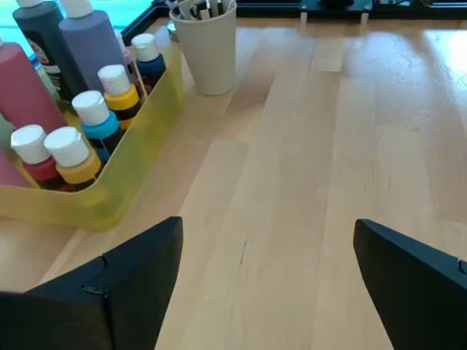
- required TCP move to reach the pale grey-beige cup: 48 mm left / 73 mm up / 327 mm forward
